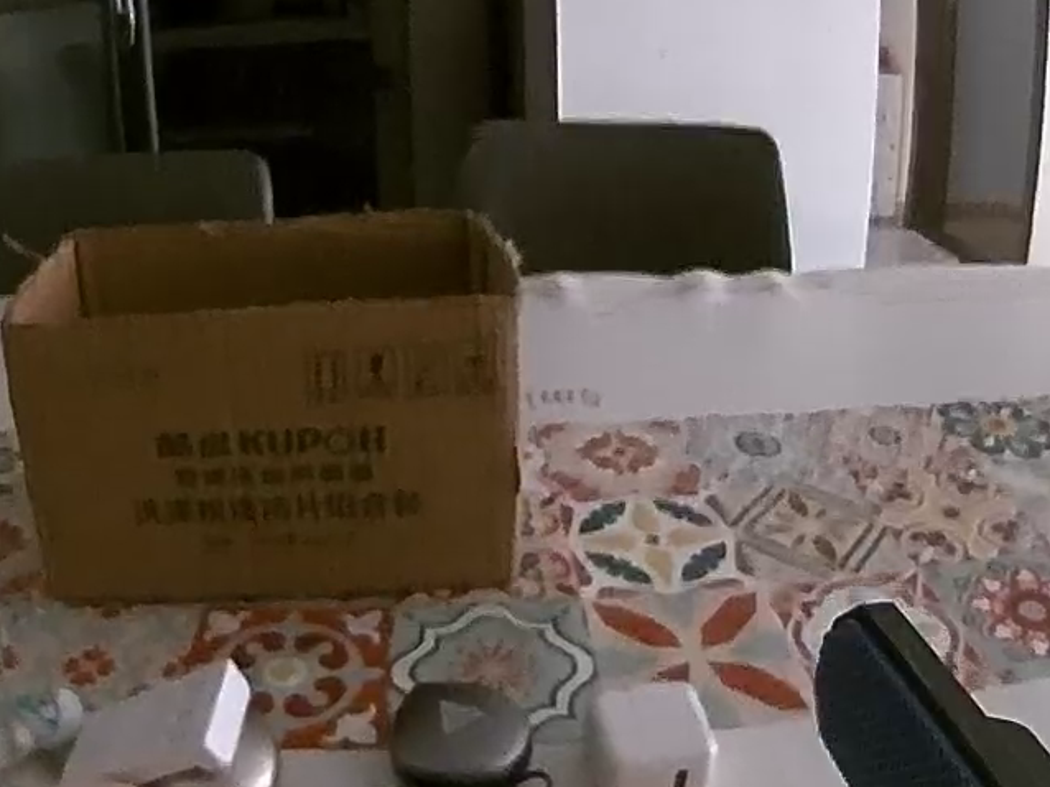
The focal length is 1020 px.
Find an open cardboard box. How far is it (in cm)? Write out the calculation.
Pixel: (265, 410)
Endpoints: (14, 416), (521, 400)
Span in pixels = sqrt((521 - 14)^2 + (416 - 400)^2) = 507 px
Physical span ≈ 22.8 cm
Depth = focal length * physical span / span in pixels = 1020 * 22.8 / 507 = 45.9 cm
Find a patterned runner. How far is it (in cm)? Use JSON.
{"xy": [957, 526], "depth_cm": 50.0}
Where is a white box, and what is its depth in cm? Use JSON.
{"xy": [162, 731], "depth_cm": 34.6}
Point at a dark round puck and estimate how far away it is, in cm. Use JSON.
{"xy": [458, 735], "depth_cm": 35.6}
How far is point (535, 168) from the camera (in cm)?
110.2
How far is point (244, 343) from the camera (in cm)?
43.0
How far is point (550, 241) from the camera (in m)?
1.095
